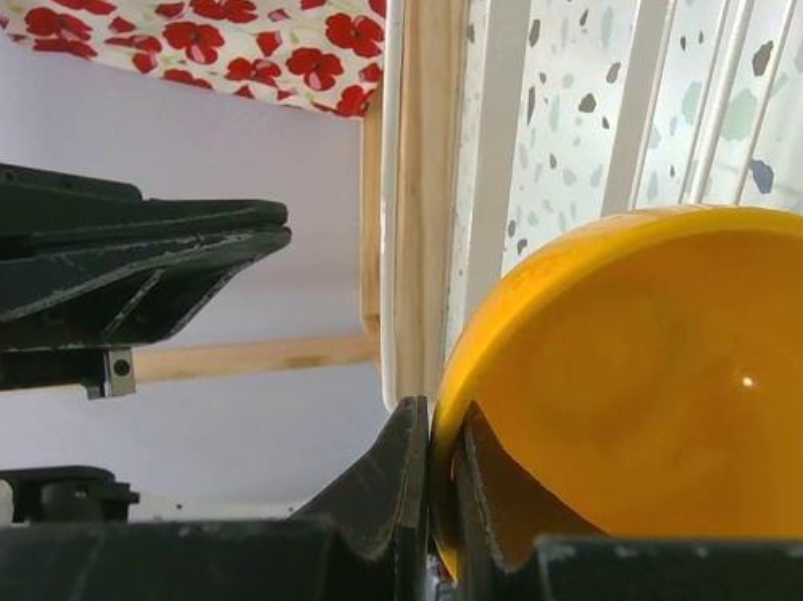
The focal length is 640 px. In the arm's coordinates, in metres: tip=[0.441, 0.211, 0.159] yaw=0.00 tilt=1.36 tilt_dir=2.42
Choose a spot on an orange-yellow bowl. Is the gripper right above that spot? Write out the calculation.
Orange-yellow bowl: at (700, 371)
Where the gripper would land: (719, 381)
Error right in the picture ~ -0.005 m
Error up in the picture ~ 0.002 m
Picture right, in the arm's axes = (cos(yaw), sin(yaw)) = (cos(0.00), sin(0.00)) = (1.000, 0.000)
Picture up, in the arm's axes = (-sin(yaw), cos(yaw)) = (0.000, 1.000)
Move = error right * picture right + error up * picture up = -0.005 * (1.000, 0.000) + 0.002 * (0.000, 1.000) = (-0.005, 0.002) m
Goal = tip + move = (0.441, 0.211) + (-0.005, 0.002) = (0.436, 0.213) m
Distance to move = sqrt((-0.005)**2 + 0.002**2) = 0.005 m
Lined up (within 0.02 m)? 0.005 < 0.02, so yes
